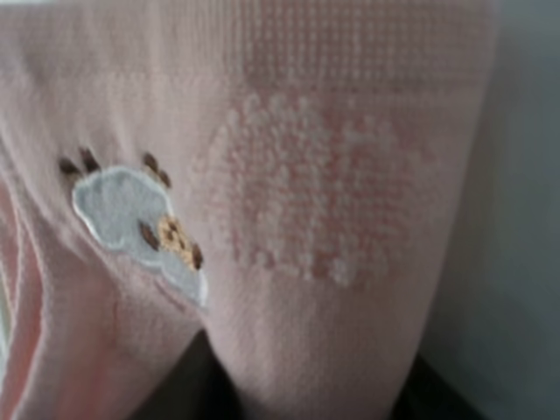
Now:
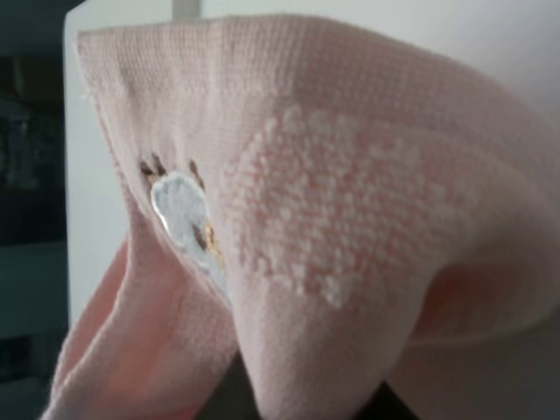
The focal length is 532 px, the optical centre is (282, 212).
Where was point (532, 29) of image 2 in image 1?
out of view
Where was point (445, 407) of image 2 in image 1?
out of view
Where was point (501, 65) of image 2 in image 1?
out of view
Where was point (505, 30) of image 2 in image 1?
out of view
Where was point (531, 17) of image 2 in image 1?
out of view
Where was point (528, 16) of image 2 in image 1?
out of view
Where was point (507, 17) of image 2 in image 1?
out of view
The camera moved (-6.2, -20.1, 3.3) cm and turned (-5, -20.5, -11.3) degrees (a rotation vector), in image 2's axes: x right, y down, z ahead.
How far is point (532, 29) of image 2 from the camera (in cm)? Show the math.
Same point in image 1: out of view, so can't triangulate
Estimated depth ≈ 12.0 cm
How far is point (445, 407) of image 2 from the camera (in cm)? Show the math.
Same point in image 1: out of view, so can't triangulate
Estimated depth ≈ 15.1 cm
